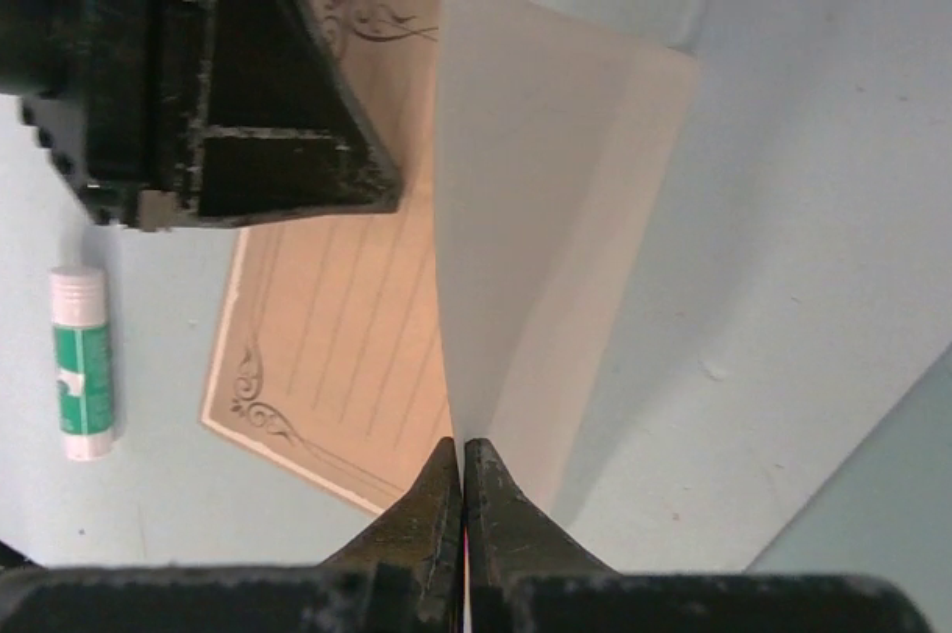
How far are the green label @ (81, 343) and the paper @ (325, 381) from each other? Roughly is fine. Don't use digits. Ten centimetres.
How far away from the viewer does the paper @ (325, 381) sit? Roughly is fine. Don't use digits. Twenty-six centimetres.
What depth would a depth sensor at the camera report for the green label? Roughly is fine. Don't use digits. Twenty-seven centimetres.
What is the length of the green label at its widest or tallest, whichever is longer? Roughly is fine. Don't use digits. Five centimetres.
